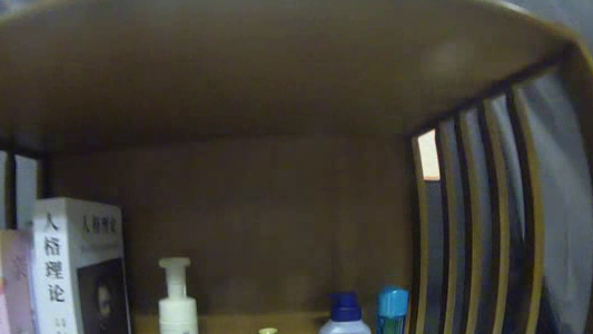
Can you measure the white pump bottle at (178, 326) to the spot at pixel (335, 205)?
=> about 27.2 centimetres
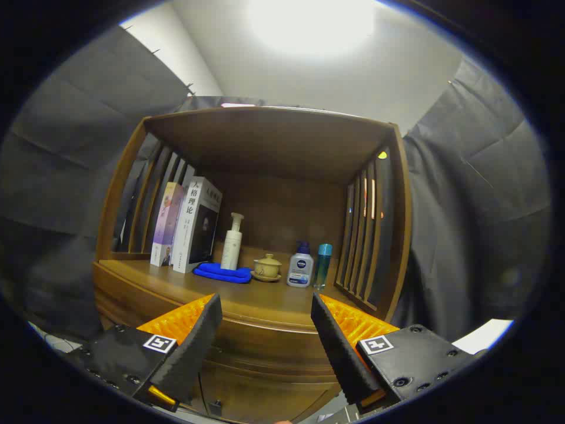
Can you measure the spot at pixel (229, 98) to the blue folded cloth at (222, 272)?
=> about 150.3 centimetres
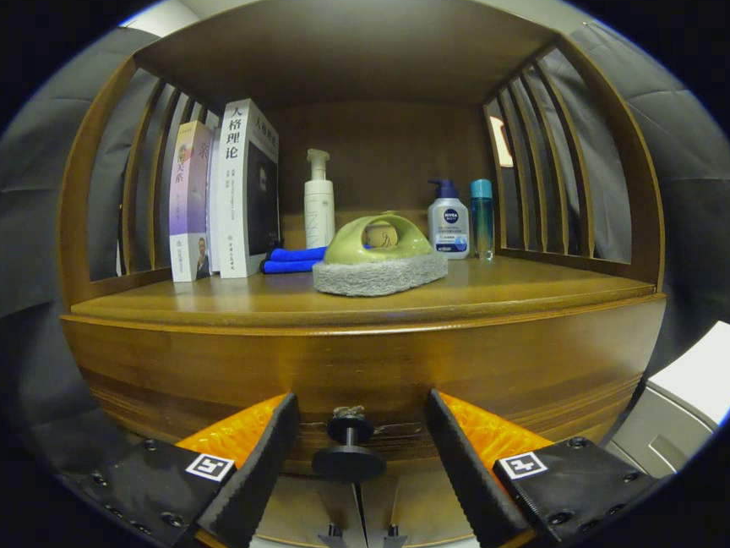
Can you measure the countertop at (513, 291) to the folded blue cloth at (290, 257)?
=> about 24.8 centimetres
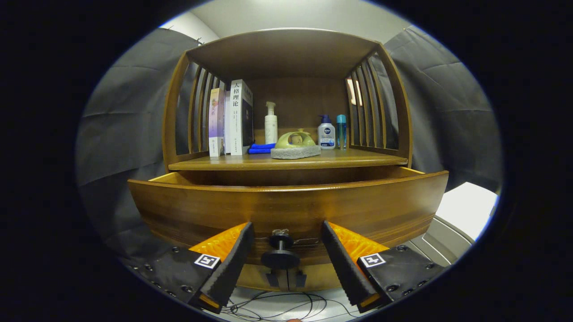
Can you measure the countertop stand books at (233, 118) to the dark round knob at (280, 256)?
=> about 40.0 centimetres
